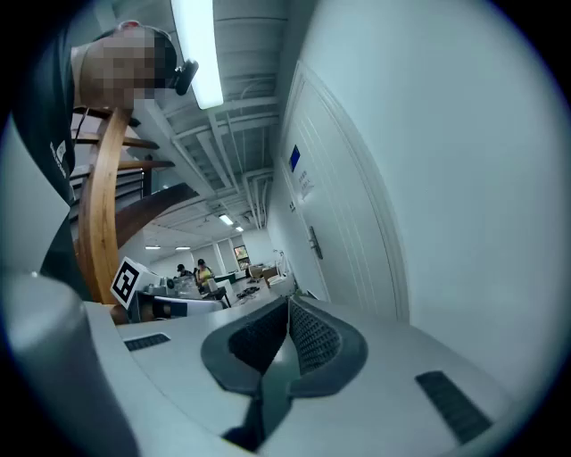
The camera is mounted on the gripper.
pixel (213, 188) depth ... 260 centimetres
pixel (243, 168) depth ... 229 centimetres
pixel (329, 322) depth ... 6 centimetres
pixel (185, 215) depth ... 320 centimetres
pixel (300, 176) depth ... 133 centimetres
